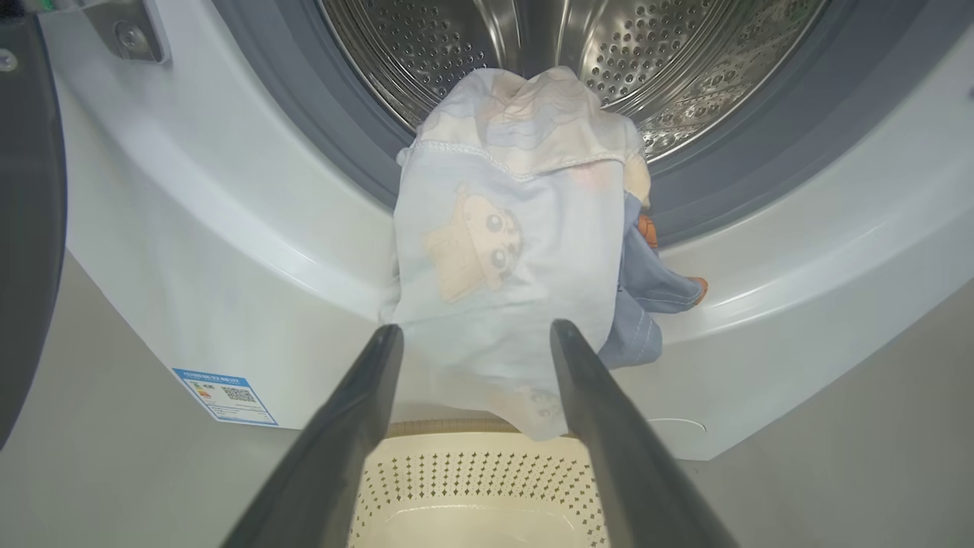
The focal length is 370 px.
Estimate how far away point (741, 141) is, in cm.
22.2
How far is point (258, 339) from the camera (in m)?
0.27
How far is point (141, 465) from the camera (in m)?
0.34
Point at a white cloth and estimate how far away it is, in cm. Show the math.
Pixel: (522, 162)
Endpoints: (395, 209), (618, 272)
Apparent size = √((618 − 395)² + (272 − 209)²) = 232 px
Real size ≈ 11.2 cm
Distance = focal length × real size ÷ apparent size = 370 × 11.2 ÷ 232 = 17.9 cm
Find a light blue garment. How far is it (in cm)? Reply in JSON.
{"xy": [654, 291], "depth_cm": 20.2}
